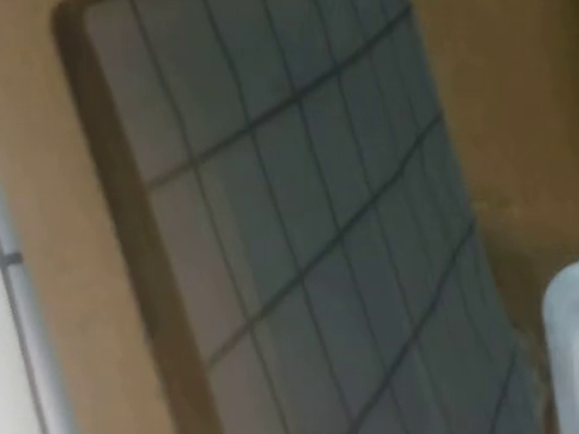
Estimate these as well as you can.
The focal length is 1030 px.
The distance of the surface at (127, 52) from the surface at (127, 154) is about 0.8 inches.
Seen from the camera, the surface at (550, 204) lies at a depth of 6.1 inches.
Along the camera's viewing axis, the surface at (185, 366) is 8.3 inches out.
